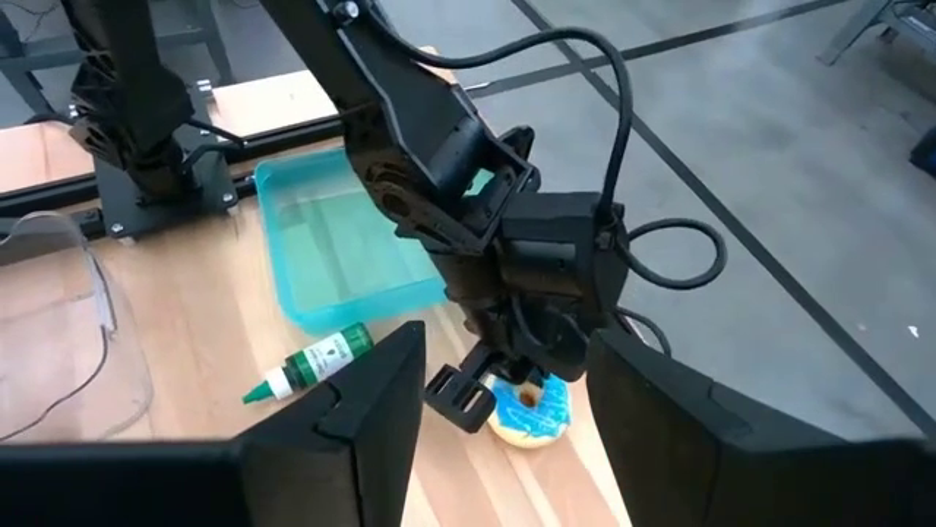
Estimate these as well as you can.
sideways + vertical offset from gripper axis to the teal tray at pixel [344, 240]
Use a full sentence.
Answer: Aligning the claw with the teal tray at pixel [344, 240] in the gripper frame takes 14.8 cm left and 11.0 cm down.
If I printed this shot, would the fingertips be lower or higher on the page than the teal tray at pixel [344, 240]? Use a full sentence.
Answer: In the shot, the fingertips appear lower than the teal tray at pixel [344, 240].
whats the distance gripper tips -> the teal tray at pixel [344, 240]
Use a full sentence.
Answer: The gap between the jaw tips and the teal tray at pixel [344, 240] is about 44.9 cm.
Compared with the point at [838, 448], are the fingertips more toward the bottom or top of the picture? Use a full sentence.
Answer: The fingertips are nearer the top of the picture than the point at [838, 448].
